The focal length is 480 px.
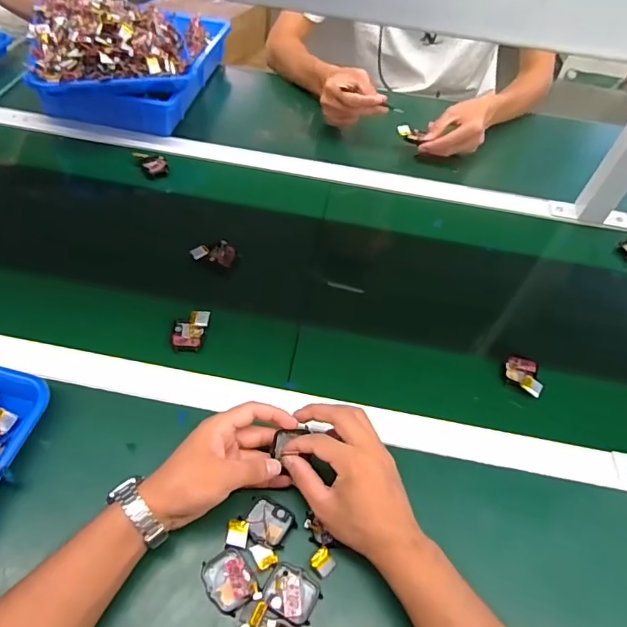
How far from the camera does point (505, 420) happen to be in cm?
54.9

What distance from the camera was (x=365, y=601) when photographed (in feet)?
1.303

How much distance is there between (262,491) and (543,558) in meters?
0.277

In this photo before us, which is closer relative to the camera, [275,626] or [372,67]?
[275,626]

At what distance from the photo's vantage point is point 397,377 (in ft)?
1.979

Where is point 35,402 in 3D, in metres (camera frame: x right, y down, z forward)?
(-0.268, 0.087, 0.447)

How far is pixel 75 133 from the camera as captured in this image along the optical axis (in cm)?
77.9

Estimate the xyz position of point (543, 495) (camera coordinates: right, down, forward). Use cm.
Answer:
(23.4, 18.7, 49.3)

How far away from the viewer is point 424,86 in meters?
1.029

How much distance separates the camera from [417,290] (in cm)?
131.3

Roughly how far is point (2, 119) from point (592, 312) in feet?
3.135

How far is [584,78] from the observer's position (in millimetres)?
2301

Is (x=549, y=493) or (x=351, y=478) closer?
(x=351, y=478)

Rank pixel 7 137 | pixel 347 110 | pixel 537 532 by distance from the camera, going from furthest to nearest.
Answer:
pixel 7 137
pixel 347 110
pixel 537 532

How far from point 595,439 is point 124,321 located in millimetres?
643

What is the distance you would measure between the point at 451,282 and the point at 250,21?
176.2 centimetres

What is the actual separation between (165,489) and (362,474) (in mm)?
160

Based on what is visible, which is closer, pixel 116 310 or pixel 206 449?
pixel 206 449

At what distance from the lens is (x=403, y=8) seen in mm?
252

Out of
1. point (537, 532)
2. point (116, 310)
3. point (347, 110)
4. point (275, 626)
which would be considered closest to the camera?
point (275, 626)

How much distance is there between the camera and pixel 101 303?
704mm

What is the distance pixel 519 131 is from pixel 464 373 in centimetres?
53.4

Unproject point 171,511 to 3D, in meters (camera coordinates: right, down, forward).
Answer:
(-0.114, 0.159, 0.371)
